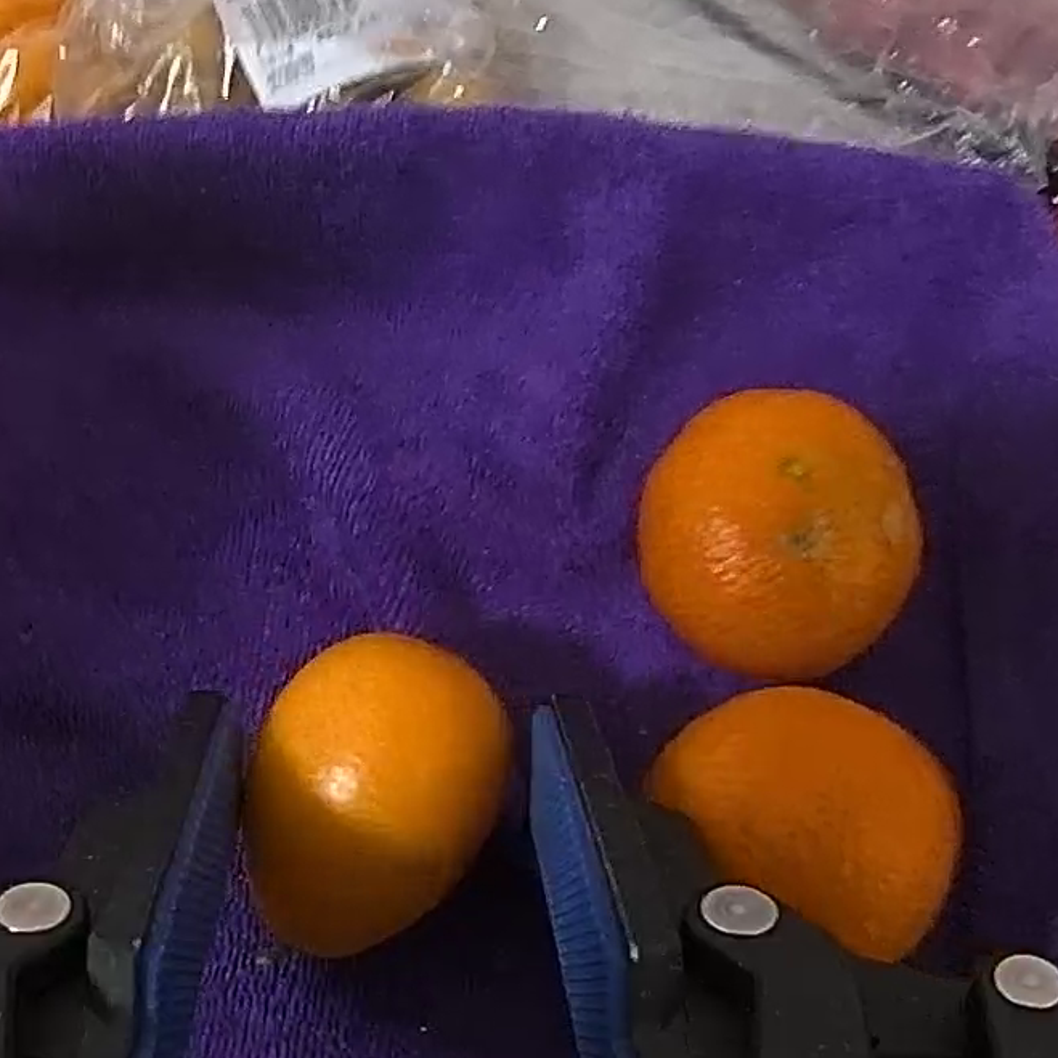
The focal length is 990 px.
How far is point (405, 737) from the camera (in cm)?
10.3
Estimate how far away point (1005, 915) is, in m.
0.107
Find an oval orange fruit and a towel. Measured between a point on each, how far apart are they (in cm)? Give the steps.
Oval orange fruit: pixel (379, 766), depth ≈ 10.2 cm
Towel: pixel (209, 397), depth ≈ 17.3 cm
Gap across the image ≈ 5.4 cm
Depth gap = 17.3 − 10.2 = 7.1 cm
Distance = √(gap across the image² + depth gap²) = √(5.4² + 7.1²) = 8.9 cm
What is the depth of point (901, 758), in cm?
9.7
